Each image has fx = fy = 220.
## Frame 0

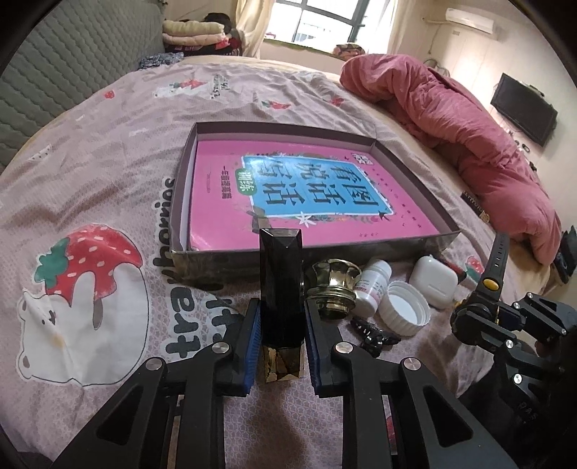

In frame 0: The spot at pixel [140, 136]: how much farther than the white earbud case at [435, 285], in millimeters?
68 millimetres

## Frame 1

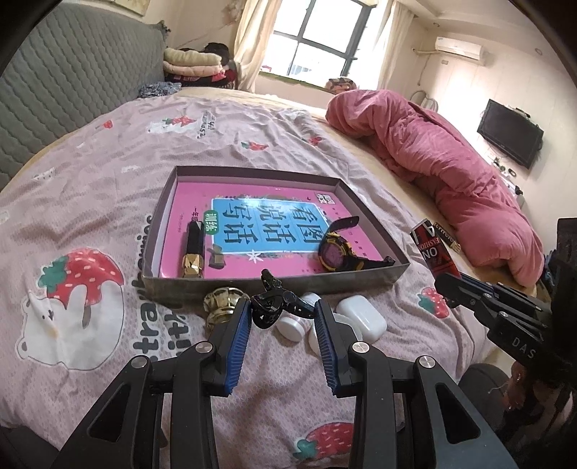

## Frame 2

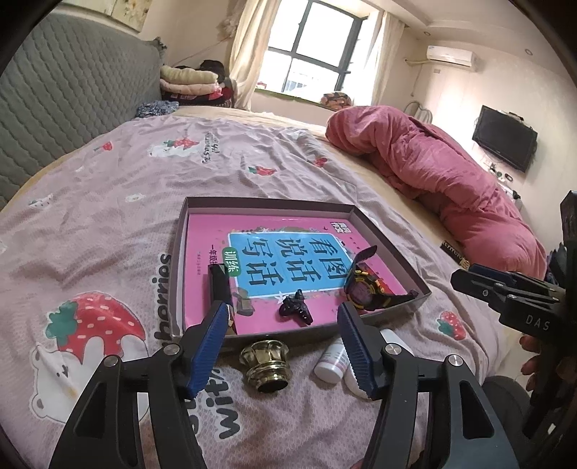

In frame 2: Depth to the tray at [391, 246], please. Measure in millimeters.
326 millimetres

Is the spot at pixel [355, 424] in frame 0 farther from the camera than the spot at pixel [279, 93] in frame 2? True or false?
False

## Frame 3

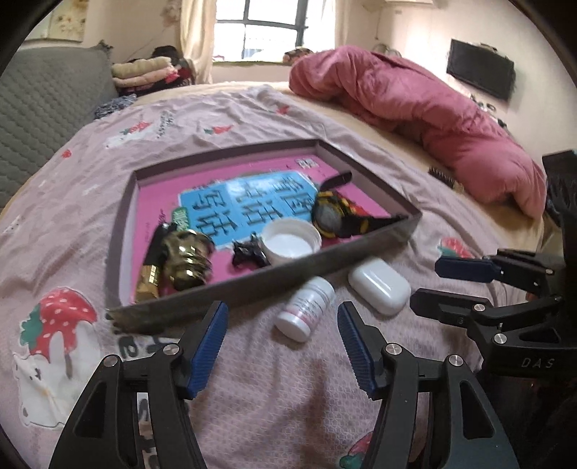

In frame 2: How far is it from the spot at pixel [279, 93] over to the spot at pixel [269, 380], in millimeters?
3107 millimetres

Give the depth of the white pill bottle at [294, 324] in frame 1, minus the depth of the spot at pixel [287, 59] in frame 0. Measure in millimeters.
-1847 millimetres

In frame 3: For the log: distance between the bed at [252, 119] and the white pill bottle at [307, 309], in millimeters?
538 millimetres

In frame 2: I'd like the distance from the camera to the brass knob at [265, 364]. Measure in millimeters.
153 millimetres

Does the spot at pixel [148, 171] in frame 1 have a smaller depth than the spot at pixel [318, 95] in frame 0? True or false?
True

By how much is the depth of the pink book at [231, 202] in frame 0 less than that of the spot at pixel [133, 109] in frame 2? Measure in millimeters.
641 millimetres

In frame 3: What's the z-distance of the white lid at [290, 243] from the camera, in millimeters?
197 millimetres

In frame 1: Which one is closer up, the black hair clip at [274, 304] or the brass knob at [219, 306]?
The black hair clip

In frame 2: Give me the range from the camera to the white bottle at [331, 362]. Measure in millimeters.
176 millimetres

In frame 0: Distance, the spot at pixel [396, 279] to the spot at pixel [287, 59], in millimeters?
3000 millimetres

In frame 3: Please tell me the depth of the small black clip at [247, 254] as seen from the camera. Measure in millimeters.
177 millimetres

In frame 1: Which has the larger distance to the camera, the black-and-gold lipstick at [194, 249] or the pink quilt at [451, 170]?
The pink quilt

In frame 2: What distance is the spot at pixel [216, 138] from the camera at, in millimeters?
638 millimetres

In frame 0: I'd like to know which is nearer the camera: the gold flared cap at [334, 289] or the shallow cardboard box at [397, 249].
The gold flared cap

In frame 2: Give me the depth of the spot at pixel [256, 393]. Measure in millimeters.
154 millimetres

